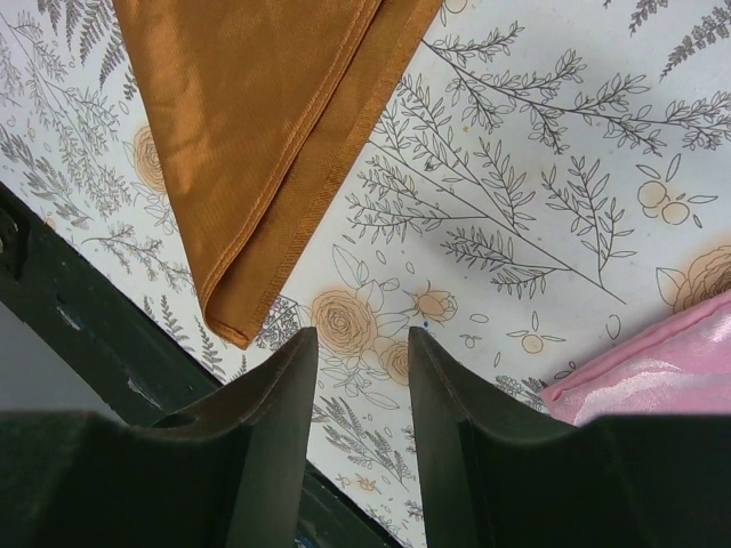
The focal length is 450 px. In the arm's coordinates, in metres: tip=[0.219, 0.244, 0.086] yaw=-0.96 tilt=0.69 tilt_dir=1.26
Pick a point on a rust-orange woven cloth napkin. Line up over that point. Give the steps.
Rust-orange woven cloth napkin: pixel (265, 94)
Spot straight below the gripper: (432, 273)
Offset right in the image ≈ -0.085 m
Offset up in the image ≈ 0.079 m
Image right, in the arm's axes = (cos(yaw), sin(yaw)) = (cos(-0.96), sin(-0.96)) = (0.574, -0.819)
Image up, in the arm's axes = (-sin(yaw), cos(yaw)) = (0.819, 0.574)
Move = offset right × image right + offset up × image up = -0.085 × (0.574, -0.819) + 0.079 × (0.819, 0.574) = (0.016, 0.115) m
Goal = tip + move = (0.219, 0.244) + (0.016, 0.115) = (0.235, 0.359) m
Length of the move = √(0.016² + 0.115²) = 0.116 m
Lined up to begin with (within 0.02 m)? 0.116 ≥ 0.02, so no
